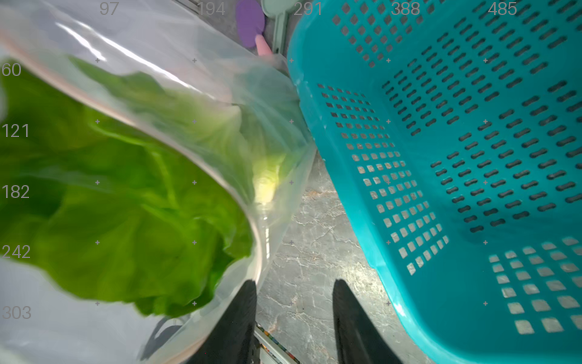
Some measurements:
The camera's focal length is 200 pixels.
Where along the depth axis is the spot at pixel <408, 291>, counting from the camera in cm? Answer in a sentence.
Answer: I'd estimate 12.8 centimetres.
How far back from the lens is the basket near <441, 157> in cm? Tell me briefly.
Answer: Estimated at 19.9 centimetres.
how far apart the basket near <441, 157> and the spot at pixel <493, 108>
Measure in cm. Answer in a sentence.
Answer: It comes to 5.2 centimetres.
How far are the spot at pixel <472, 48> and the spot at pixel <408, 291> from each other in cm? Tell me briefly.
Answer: approx 20.6 centimetres
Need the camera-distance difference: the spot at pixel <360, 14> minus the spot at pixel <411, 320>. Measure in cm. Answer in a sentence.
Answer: I'd say 6.1 centimetres.
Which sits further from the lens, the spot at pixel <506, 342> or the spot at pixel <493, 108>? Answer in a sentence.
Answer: The spot at pixel <493, 108> is the more distant one.
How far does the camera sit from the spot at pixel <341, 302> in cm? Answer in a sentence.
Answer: The spot at pixel <341, 302> sits about 8.0 centimetres away.
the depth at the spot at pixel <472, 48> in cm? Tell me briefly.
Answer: About 18.4 centimetres from the camera.
